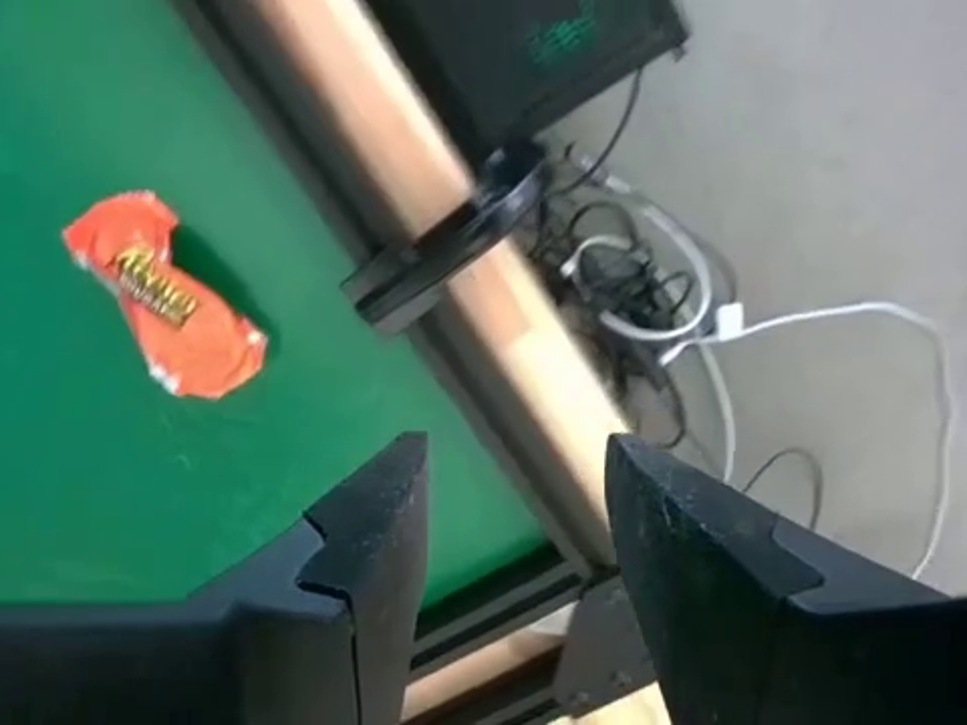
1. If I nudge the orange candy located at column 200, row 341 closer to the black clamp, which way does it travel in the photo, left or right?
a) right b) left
a
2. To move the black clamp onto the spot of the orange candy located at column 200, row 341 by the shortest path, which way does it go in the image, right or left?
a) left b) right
a
